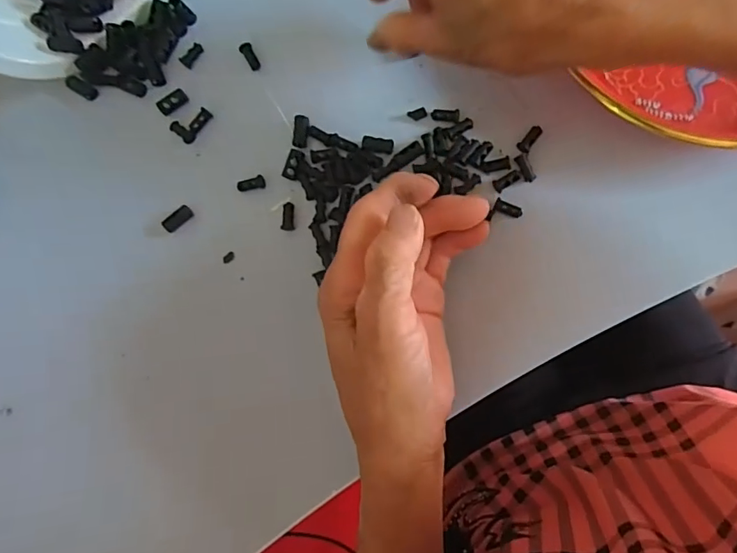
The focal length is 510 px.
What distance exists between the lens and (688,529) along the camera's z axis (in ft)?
0.857

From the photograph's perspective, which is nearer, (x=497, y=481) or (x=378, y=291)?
(x=378, y=291)

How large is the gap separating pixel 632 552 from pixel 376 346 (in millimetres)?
172

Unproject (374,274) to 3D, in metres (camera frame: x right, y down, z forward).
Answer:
(0.004, -0.001, 0.220)

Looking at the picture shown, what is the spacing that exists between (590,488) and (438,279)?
0.570ft

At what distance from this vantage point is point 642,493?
0.992 ft

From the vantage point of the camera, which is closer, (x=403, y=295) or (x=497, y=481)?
(x=403, y=295)

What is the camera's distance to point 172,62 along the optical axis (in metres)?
0.336

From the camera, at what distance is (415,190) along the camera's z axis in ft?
0.782

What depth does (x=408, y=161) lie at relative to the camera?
29.7 centimetres

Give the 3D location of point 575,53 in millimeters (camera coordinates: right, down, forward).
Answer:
(84, -90, 195)

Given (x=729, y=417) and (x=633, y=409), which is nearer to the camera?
(x=729, y=417)

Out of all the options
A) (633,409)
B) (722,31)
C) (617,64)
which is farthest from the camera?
(633,409)

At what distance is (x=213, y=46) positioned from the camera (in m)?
0.335

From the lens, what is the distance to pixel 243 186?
32.0cm

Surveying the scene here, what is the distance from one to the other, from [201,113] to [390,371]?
21.5 cm

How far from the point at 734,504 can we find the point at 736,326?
76.4 centimetres

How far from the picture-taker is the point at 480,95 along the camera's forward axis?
290 mm

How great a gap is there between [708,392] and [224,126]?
39.0 cm

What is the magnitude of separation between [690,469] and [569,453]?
8.4 centimetres

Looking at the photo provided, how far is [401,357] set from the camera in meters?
0.212

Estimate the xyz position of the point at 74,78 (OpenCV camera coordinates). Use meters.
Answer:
(-0.185, -0.126, 0.344)

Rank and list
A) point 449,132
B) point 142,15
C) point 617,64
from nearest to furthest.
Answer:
point 617,64 → point 449,132 → point 142,15
